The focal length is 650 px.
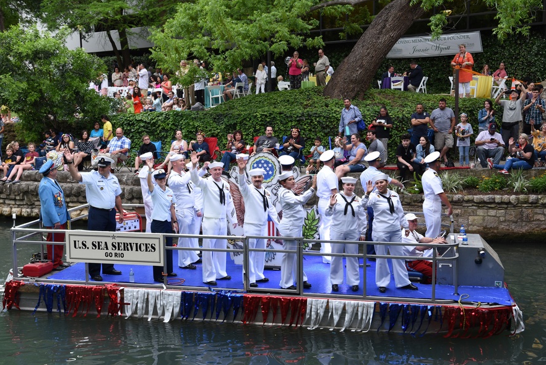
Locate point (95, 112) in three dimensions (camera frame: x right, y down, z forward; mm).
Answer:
(-5658, -2232, 20775)

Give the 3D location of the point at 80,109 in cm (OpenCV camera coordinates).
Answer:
(-618, -234, 2087)

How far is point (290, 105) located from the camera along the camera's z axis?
19.4m

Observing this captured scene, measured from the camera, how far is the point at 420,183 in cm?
1548

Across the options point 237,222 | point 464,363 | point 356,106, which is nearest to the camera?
point 464,363

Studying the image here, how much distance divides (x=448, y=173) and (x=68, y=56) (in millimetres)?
12308

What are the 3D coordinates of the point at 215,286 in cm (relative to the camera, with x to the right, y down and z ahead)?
(-85, 154, 958)

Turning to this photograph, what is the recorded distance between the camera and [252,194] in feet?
31.4

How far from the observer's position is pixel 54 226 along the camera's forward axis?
1038 cm

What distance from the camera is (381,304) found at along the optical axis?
8.80m

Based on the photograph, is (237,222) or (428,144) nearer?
(237,222)

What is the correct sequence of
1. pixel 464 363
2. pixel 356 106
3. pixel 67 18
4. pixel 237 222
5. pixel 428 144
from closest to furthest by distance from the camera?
pixel 464 363, pixel 237 222, pixel 428 144, pixel 356 106, pixel 67 18

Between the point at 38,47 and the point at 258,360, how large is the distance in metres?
14.8

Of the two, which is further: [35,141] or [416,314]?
[35,141]

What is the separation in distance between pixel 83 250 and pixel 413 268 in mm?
4923

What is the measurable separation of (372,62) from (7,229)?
459 inches

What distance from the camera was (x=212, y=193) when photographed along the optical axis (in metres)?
9.90

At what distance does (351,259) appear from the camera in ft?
30.0

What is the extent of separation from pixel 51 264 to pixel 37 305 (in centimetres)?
68

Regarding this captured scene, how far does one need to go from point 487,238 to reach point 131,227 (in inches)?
330

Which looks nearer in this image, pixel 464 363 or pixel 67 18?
pixel 464 363

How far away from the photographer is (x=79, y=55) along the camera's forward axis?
20.6 meters

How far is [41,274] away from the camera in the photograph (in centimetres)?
1026
